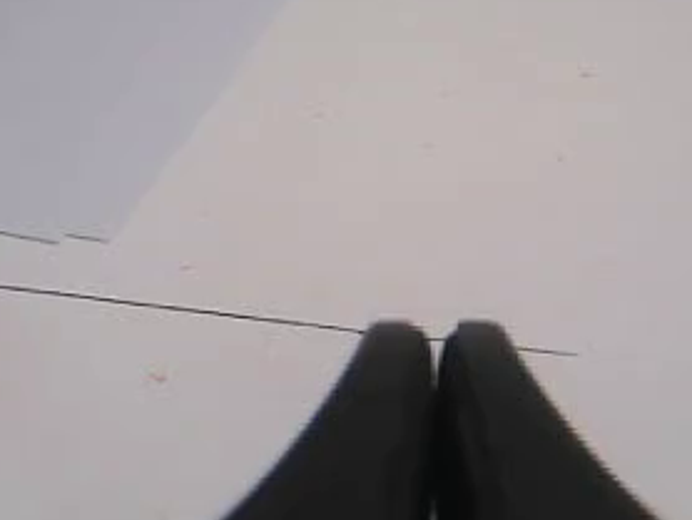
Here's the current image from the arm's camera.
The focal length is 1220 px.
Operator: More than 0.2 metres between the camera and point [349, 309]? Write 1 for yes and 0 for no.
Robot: 1
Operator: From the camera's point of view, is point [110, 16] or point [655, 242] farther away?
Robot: Point [110, 16]
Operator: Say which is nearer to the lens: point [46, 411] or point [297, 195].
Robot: Point [46, 411]
